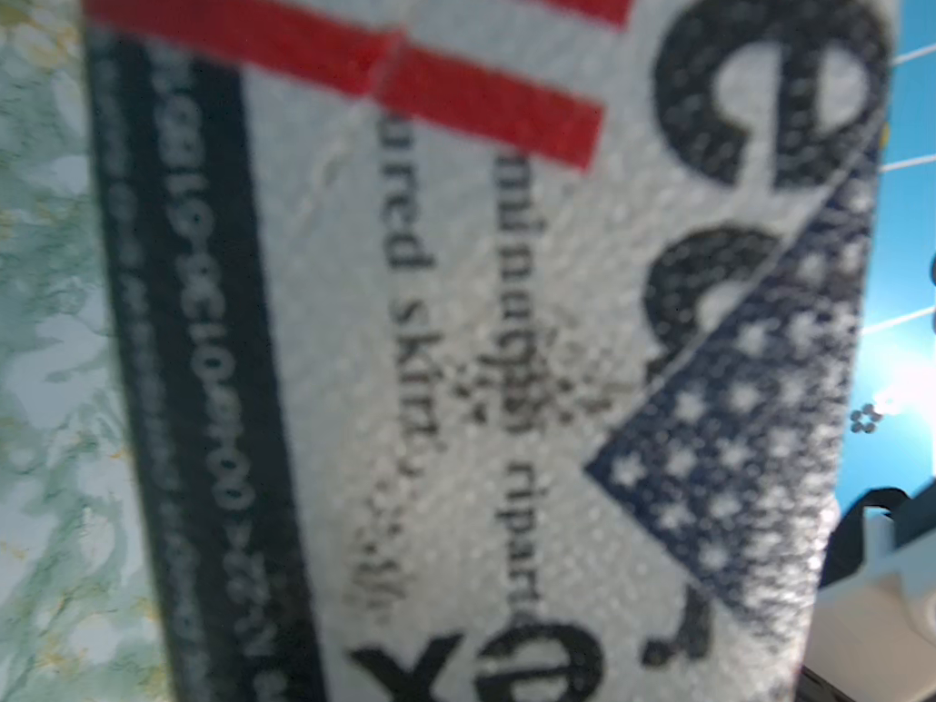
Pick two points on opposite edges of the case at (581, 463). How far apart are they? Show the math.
True size: about 6.1 cm
Opposite edges: (134, 463), (838, 463)
Size in pixels = 838 - 134 = 704 px
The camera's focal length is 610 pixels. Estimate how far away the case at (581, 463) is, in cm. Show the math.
Distance from the camera = focal length * true size / size in pixels = 610 * 6.1 / 704 = 5.3 cm
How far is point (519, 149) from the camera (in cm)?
4.7
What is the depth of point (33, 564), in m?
0.362
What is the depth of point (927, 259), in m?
0.569
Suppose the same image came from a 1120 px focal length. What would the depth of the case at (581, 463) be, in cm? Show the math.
Distance from the camera = focal length * true size / size in pixels = 1120 * 6.1 / 704 = 9.7 cm
